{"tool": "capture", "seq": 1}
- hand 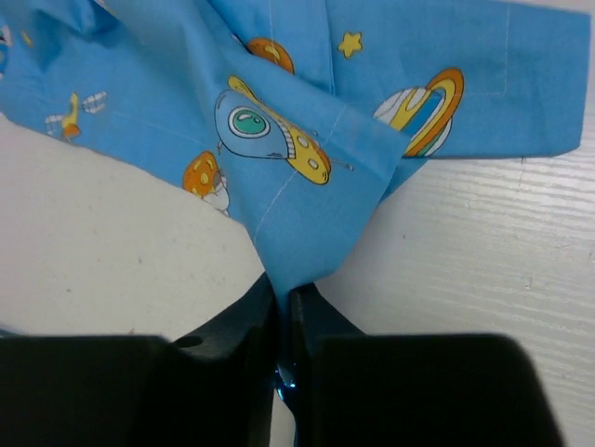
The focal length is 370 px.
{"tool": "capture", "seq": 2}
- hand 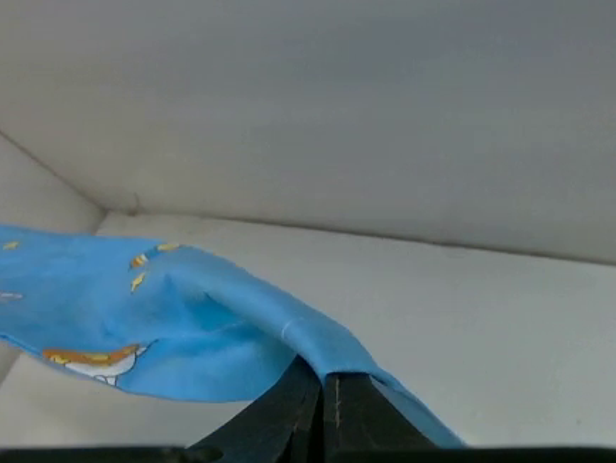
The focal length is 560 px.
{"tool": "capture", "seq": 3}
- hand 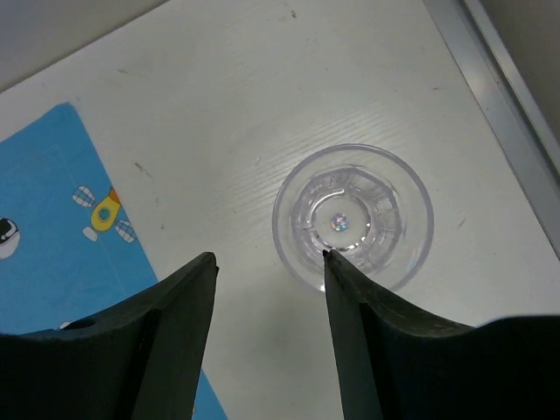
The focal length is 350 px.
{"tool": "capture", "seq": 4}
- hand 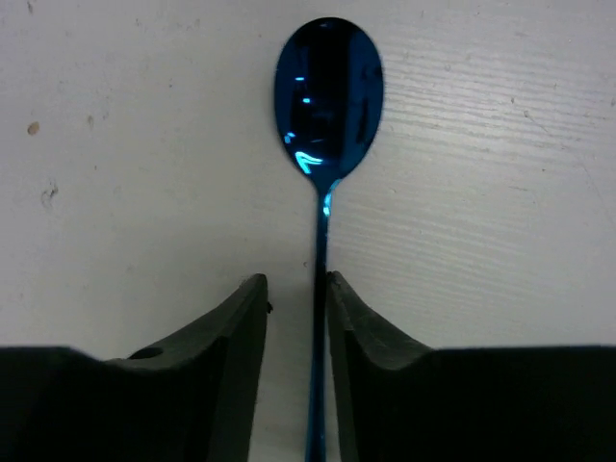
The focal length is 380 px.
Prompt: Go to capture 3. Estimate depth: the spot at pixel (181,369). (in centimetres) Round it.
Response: 9 centimeters.

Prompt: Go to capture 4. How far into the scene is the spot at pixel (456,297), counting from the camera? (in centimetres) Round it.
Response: 15 centimeters.

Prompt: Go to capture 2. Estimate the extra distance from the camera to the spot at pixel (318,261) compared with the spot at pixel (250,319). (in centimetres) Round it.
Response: 49 centimeters.

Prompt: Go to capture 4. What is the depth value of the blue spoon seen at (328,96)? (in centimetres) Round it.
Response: 14 centimeters.

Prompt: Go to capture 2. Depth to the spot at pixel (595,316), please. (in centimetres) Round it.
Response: 46 centimeters.

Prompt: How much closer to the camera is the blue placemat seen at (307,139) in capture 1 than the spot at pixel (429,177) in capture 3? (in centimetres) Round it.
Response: 11 centimeters.

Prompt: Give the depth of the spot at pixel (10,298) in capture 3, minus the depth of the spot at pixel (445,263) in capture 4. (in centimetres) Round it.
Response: 15 centimeters.

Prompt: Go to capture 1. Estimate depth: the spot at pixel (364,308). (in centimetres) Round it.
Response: 18 centimeters.

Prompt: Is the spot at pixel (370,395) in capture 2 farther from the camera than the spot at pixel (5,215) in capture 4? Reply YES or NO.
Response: NO.

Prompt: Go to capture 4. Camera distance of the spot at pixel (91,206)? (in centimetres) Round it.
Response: 16 centimeters.

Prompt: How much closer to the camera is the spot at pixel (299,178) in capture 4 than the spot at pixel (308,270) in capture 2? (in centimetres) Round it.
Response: 50 centimeters.

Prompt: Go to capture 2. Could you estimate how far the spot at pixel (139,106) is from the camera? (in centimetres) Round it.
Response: 62 centimeters.

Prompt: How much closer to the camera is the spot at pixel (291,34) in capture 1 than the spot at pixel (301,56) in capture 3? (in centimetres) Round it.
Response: 9 centimeters.

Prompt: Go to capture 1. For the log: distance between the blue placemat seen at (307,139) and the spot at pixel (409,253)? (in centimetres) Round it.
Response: 7 centimeters.

